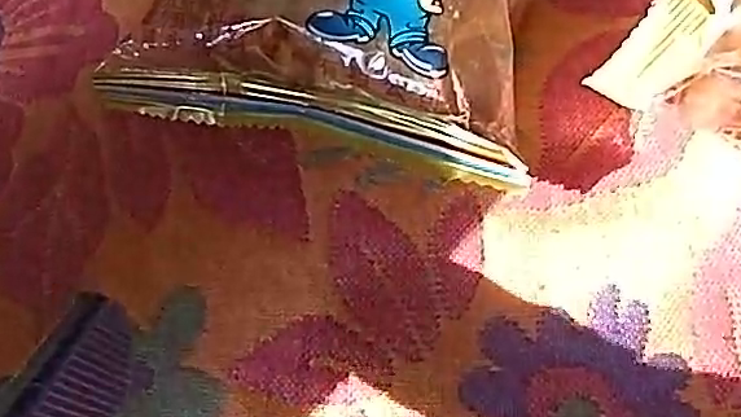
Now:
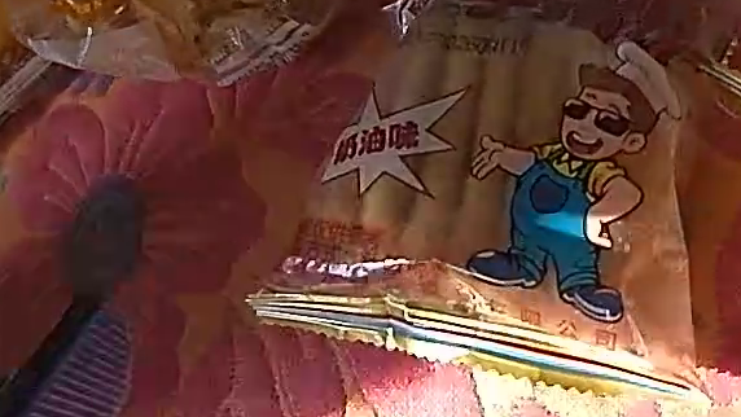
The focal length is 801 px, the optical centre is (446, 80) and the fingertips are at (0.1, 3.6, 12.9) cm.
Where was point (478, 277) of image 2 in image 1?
[315, 35]
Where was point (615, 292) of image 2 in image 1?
[442, 50]
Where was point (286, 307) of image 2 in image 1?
[125, 83]
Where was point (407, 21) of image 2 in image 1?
out of view
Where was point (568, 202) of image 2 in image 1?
out of view
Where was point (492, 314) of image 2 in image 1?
[324, 78]
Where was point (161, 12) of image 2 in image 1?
out of view
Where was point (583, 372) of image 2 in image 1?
[405, 142]
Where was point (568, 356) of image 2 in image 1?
[391, 128]
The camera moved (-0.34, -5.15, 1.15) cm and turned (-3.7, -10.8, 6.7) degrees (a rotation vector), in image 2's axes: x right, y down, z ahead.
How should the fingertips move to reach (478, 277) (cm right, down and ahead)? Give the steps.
Same point in image 1: (315, 35)
Lens distortion: small
Corrected for the turn = (315, 35) rotated by (3.7, 10.8, -6.7) degrees = (459, -10)
Parallax in y = -10 − 277 = -287 px
Pixels from centre = -10 − 80 = -90 px
Depth = (focal length × move down − pixels from centre × move ahead) ÷ parallax = (801 × (-5.15) − (-90) × 1.15) ÷ (-287) = (-4125.15 − (-103.5)) ÷ (-287) = -4021.65 ÷ (-287) = 14.0 cm
Right of the camera = (x − centre x) × depth ÷ focal length = (478 − 446) × 14.0 ÷ 801 = 0.6 cm
Down from the camera = (y − centre y) × depth ÷ focal length = (277 − 80) × 14.0 ÷ 801 = 3.4 cm
From the fingertips = (right, down, depth) − fingertips = (0.6, 3.4, 14.0) − (0.1, 3.6, 12.9) = (0.5, -0.2, 1.1) cm
If I closed now, would that point be between the fingertips? maybe
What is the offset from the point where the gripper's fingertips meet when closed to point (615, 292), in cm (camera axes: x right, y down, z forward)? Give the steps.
Same point in image 1: (442, 50)
Lens distortion: small
Corrected for the turn = (442, 50) rotated by (3.7, 10.8, -6.7) degrees = (588, -11)
Parallax in y = -11 − 292 = -303 px
Pixels from centre = -11 − 80 = -91 px
Depth = (focal length × move down − pixels from centre × move ahead) ÷ parallax = (801 × (-5.15) − (-91) × 1.15) ÷ (-303) = (-4125.15 − (-104.65)) ÷ (-303) = -4020.5 ÷ (-303) = 13.3 cm
Right of the camera ≈ 2.9 cm
Down from the camera ≈ 3.7 cm
From the fingertips = (right, down, depth) − fingertips = (2.9, 3.7, 13.3) − (0.1, 3.6, 12.9) = (2.8, 0.1, 0.4) cm
If I closed now, would that point be between the fingertips? maybe
